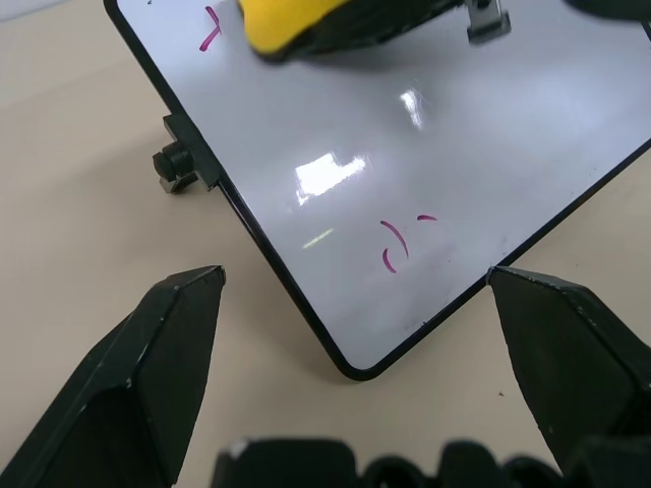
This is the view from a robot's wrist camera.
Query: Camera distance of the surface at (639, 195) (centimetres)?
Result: 21.2 centimetres
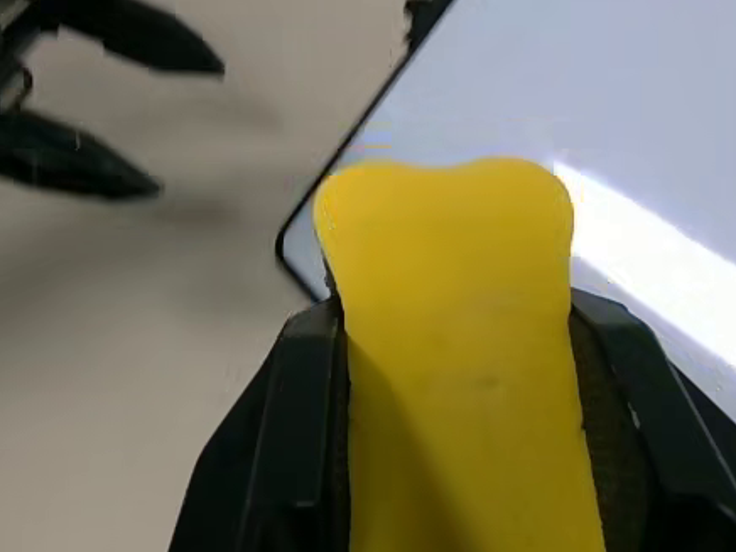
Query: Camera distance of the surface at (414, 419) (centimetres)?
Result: 8.6 centimetres
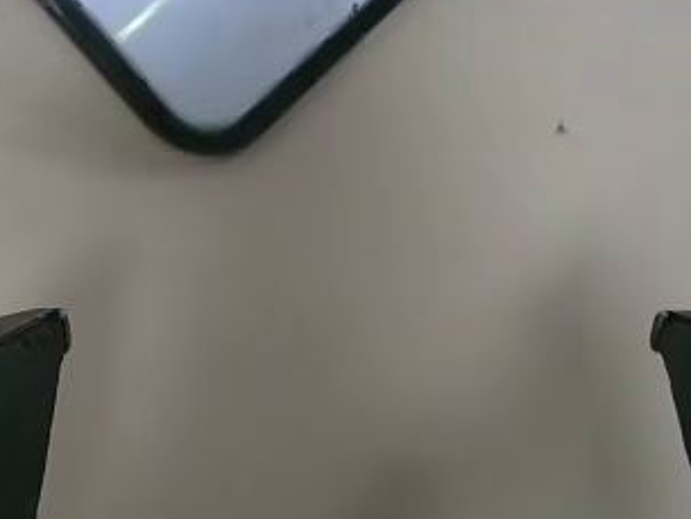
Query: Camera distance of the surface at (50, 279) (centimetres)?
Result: 14.0 centimetres
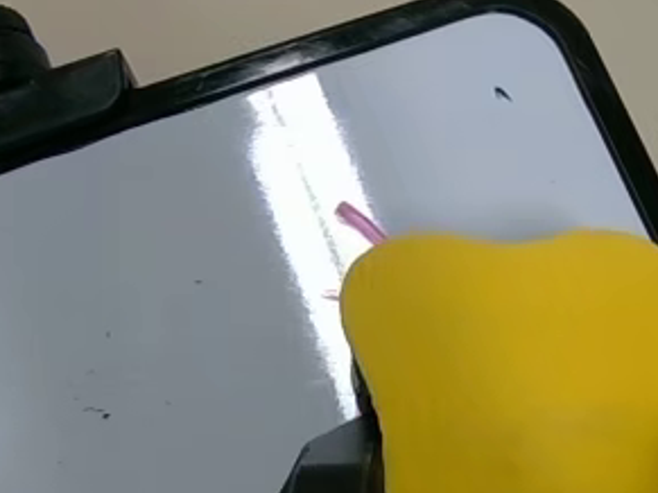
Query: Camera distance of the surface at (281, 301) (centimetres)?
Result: 11.4 centimetres
